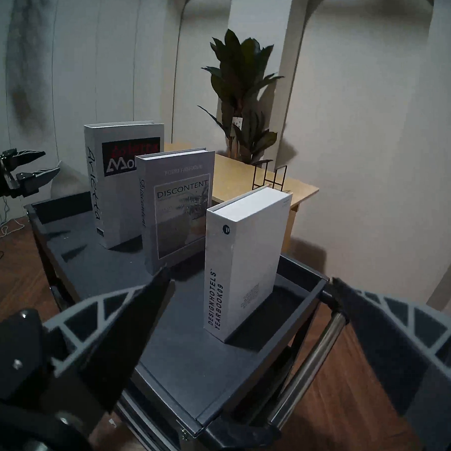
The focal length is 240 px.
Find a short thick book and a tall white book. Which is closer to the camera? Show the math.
Short thick book: pixel (244, 226), depth ~ 30.4 cm
Tall white book: pixel (113, 143), depth ~ 45.8 cm
Depths: 30.4 < 45.8
Closer to the camera: short thick book
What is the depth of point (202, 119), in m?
2.187
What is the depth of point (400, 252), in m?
1.325
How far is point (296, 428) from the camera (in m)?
0.923
